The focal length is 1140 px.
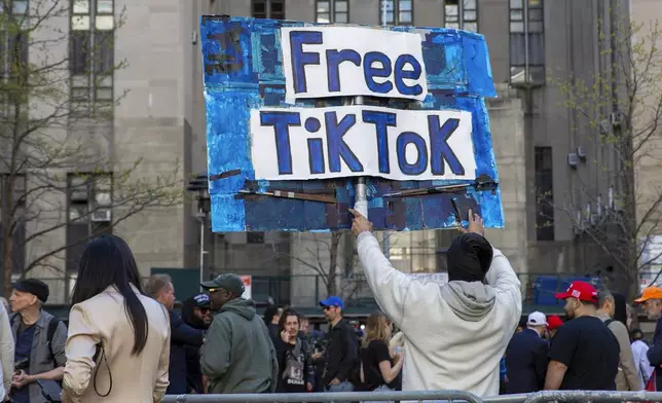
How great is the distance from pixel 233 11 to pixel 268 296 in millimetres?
12938

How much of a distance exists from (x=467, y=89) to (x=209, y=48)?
2.09 meters

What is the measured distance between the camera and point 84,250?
576cm

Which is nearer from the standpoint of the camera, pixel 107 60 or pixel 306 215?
pixel 306 215

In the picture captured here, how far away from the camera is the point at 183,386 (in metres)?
11.0

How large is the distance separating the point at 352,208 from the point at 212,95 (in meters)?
1.33

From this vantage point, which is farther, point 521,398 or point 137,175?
point 137,175

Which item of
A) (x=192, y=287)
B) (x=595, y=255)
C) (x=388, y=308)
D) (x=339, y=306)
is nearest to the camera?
(x=388, y=308)

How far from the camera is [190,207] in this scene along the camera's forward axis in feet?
116

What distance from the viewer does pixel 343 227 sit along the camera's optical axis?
845 cm

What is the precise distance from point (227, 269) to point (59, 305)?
263 inches

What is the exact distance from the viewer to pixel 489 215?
344 inches

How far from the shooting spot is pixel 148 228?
110ft

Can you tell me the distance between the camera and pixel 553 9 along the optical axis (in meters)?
44.0

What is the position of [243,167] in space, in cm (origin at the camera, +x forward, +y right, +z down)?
(845, -65, -25)

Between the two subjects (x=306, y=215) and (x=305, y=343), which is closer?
(x=306, y=215)

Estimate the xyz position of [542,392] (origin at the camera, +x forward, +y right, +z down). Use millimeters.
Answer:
(6668, 1230, 1111)

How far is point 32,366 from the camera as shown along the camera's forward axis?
952cm

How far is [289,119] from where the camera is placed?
28.2 ft

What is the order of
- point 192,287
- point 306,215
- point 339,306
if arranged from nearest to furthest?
point 306,215, point 339,306, point 192,287

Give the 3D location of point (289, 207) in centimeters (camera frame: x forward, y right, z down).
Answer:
(844, -31, 4)

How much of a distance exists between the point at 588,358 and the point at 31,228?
26.8m

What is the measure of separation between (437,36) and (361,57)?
83 centimetres
